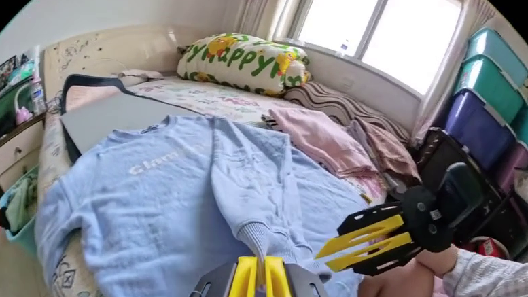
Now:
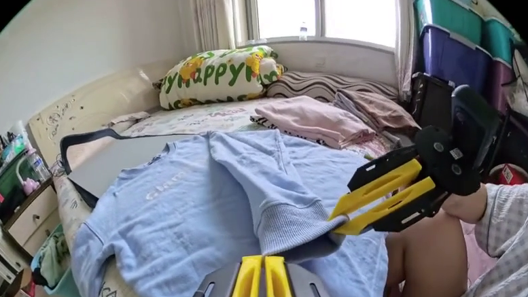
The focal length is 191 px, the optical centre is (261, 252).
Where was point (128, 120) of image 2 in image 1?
[139, 76]
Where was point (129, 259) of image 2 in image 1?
[95, 239]
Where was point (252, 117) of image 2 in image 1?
[263, 116]
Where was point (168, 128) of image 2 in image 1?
[176, 97]
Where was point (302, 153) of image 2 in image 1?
[302, 173]
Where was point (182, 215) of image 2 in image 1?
[162, 205]
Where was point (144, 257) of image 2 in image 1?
[111, 243]
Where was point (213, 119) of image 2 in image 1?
[224, 104]
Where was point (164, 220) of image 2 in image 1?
[141, 205]
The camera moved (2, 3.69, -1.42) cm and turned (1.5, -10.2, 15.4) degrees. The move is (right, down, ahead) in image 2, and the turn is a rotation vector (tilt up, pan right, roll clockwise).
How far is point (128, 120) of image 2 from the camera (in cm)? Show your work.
Match in image 1: (139, 76)
Lens distortion: too large to triangulate
Estimated depth ~ 115.7 cm
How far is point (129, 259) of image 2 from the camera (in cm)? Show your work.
Match in image 1: (95, 239)
Lens distortion: too large to triangulate
Estimated depth ~ 27.6 cm
